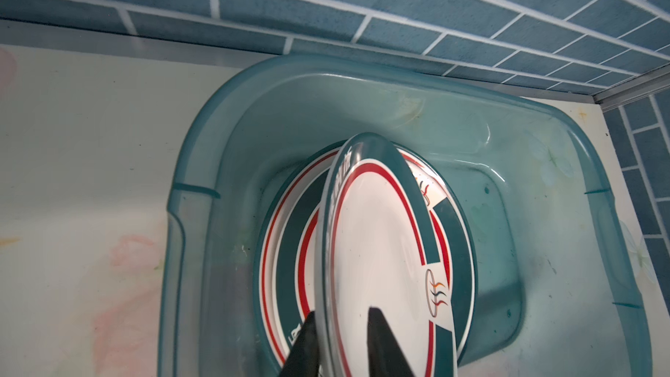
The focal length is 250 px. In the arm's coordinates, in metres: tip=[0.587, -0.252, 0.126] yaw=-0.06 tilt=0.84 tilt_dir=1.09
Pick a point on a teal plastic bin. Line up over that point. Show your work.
Teal plastic bin: at (551, 194)
Where the gripper would land: (297, 285)
Offset right in the image ≈ 0.288 m
Offset up in the image ≈ 0.075 m
Image right, in the arm's axes = (cos(yaw), sin(yaw)) = (cos(-0.06), sin(-0.06)) = (0.998, -0.060)
Image up, in the arm's axes = (-sin(yaw), cos(yaw)) = (0.060, 0.998)
Move = offset right × image right + offset up × image up = 0.288 × (0.998, -0.060) + 0.075 × (0.060, 0.998) = (0.292, 0.058) m
Goal = tip + move = (0.587, -0.252) + (0.292, 0.058) = (0.879, -0.194) m
Length of the move = √(0.292² + 0.058²) = 0.298 m
Lined up to begin with (within 0.02 m)? 0.298 ≥ 0.02, so no
